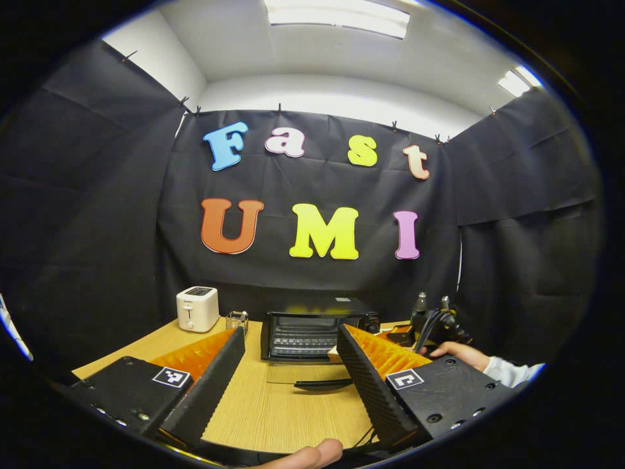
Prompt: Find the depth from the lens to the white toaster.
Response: About 57.1cm.

